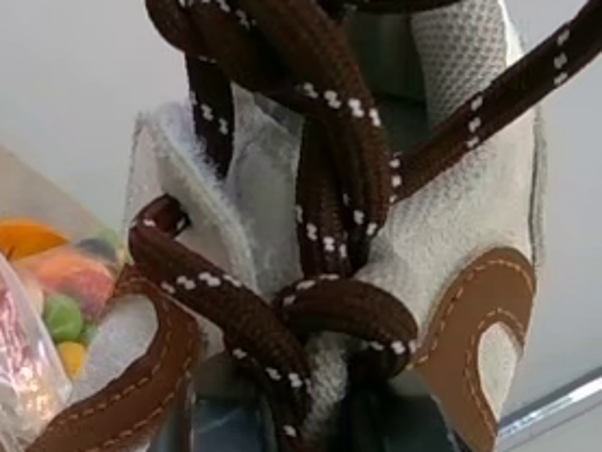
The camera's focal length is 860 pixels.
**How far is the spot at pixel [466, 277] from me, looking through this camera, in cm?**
About 10.8 centimetres from the camera.

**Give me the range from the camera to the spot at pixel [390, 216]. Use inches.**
Estimated at 4.0 inches.

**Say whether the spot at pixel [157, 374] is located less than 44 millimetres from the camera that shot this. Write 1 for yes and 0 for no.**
0

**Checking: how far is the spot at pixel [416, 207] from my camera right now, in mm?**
It's 104 millimetres away.

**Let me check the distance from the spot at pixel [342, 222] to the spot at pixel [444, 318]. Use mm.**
They're about 19 millimetres apart.

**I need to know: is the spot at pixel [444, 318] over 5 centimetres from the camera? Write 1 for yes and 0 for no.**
1

